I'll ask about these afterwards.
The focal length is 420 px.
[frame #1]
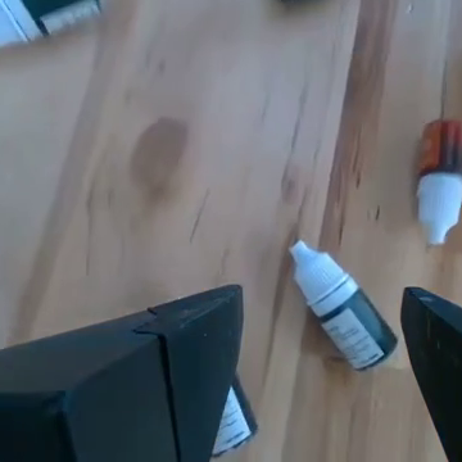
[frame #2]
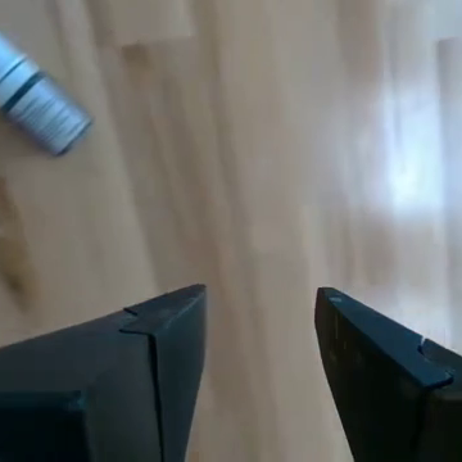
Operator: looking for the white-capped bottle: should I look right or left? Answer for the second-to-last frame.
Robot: right
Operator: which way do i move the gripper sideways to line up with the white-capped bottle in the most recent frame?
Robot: left
